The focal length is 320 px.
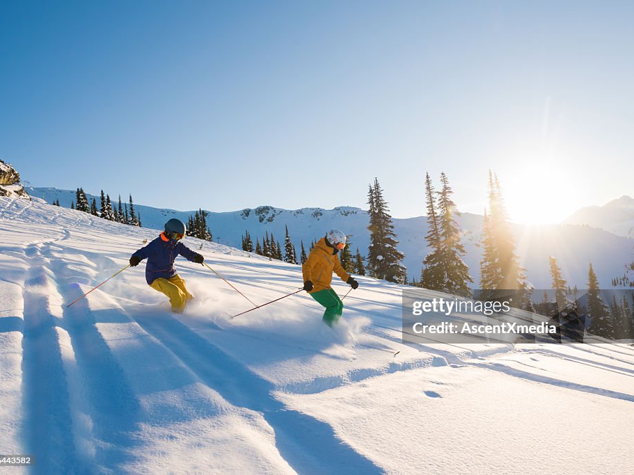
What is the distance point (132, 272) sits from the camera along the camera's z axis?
27.5 ft

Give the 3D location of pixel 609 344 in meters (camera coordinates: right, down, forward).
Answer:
(9.08, 3.33, 9.41)

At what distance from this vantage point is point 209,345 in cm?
414

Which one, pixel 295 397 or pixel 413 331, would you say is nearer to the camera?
pixel 295 397

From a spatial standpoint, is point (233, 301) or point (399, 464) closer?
point (399, 464)

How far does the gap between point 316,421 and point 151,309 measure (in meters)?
3.96

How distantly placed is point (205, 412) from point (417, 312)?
6976mm

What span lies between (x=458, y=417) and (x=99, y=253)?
1209 centimetres

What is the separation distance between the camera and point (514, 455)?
2.39 m

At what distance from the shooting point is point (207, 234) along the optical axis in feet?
264

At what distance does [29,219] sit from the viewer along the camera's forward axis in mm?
23043

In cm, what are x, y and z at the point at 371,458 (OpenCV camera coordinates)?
(39, 159, 227)

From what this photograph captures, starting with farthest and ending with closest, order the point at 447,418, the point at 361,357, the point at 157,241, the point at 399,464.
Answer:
the point at 157,241 > the point at 361,357 > the point at 447,418 > the point at 399,464

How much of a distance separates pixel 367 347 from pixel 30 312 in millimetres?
4815

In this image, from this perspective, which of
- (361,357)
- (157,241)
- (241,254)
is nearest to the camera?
(361,357)

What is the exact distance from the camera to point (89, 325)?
4412 mm

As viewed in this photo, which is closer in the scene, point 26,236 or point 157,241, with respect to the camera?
point 157,241

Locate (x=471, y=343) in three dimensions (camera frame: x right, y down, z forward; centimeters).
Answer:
(296, 203, 594)

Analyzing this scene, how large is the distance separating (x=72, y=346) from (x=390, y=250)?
28.8 m

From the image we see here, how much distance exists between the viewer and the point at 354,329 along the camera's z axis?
5801 mm

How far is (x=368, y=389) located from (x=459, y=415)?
0.93 metres

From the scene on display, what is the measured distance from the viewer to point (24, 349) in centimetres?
349

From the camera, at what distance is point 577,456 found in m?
2.44
